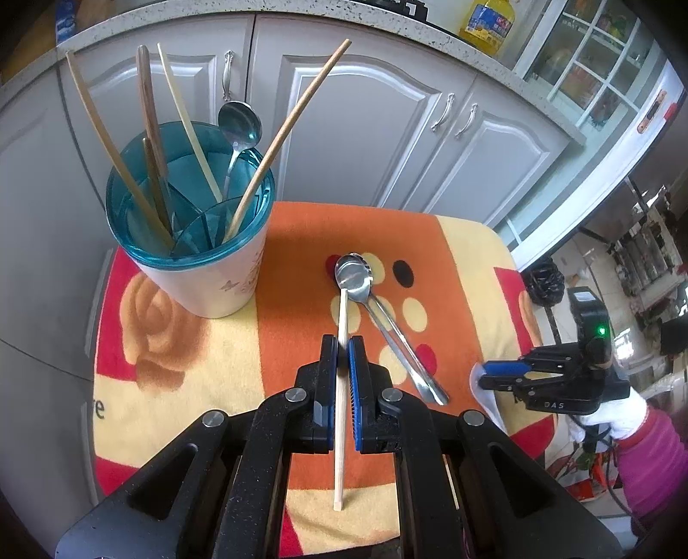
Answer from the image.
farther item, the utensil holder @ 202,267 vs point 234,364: point 234,364
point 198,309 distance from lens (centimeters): 20.6
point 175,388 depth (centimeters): 19.0
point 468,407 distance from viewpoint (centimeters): 24.9
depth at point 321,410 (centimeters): 7.4
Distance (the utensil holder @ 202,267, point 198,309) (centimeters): 8.7
